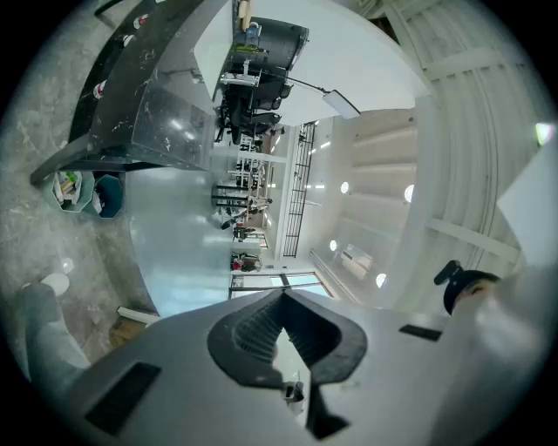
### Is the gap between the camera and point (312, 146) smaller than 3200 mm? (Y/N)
N

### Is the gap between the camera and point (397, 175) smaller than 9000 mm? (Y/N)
Y

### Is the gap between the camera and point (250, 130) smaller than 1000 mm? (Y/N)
N

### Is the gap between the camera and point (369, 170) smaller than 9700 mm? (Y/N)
Y

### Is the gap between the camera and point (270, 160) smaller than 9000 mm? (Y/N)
Y

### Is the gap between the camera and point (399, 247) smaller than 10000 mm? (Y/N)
Y

